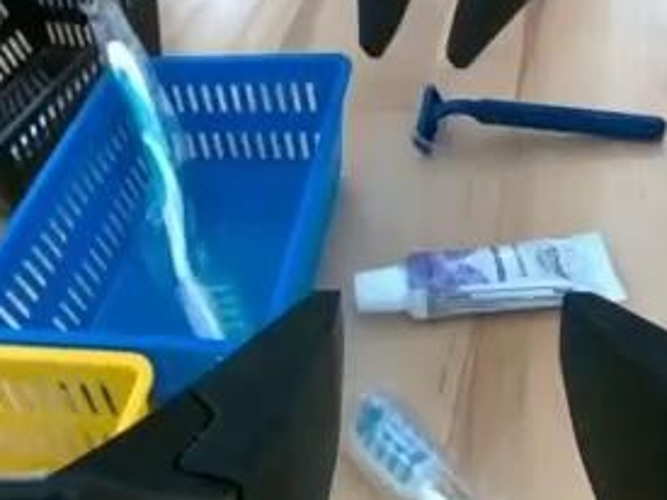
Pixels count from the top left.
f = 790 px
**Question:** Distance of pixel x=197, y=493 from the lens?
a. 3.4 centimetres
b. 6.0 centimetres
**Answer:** b

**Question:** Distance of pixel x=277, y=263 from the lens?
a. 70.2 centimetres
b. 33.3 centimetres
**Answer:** b

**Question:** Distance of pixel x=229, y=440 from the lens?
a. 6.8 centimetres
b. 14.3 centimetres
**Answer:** a

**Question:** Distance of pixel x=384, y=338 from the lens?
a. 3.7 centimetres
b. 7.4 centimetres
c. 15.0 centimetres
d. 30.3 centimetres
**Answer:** d

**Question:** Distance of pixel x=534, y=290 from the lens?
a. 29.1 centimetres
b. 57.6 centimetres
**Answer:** a

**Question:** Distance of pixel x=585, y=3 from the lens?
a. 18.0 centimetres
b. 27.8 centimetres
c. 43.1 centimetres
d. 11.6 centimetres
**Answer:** c

